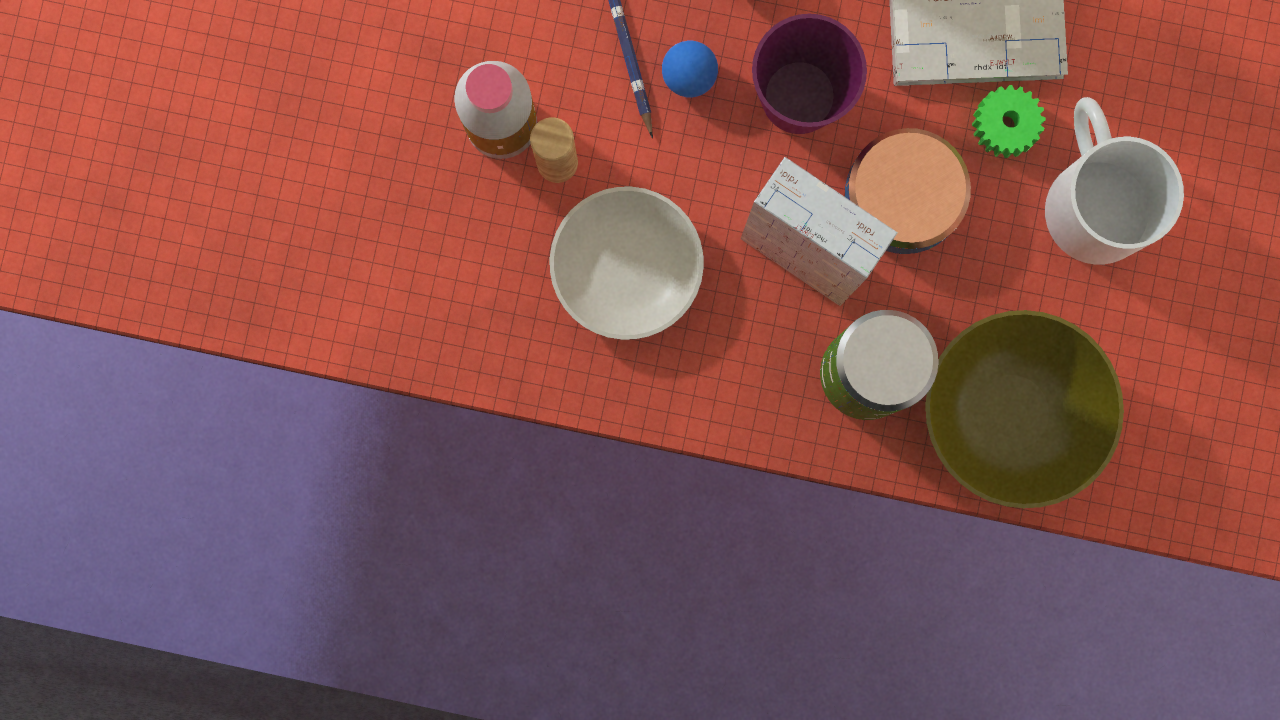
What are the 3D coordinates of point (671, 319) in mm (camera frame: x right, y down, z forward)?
(22, -28, 1352)

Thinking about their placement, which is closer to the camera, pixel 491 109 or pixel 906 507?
pixel 491 109

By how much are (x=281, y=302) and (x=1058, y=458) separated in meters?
0.557

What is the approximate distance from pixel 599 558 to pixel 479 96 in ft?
2.935

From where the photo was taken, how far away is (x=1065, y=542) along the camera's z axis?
207.5cm

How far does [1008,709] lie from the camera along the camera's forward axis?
206.1cm

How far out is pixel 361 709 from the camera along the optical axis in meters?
1.932

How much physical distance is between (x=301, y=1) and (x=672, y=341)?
36.1 centimetres

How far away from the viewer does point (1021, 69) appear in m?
1.375

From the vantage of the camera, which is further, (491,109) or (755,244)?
(755,244)

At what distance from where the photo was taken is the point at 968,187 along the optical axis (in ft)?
4.430

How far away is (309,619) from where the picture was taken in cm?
206.8

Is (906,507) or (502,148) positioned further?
(906,507)

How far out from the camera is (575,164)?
1362 millimetres

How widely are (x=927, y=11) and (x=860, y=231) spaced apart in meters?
0.243

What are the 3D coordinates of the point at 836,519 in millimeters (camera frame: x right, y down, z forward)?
(210, 170, 2077)

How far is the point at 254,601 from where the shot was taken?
6.791 feet
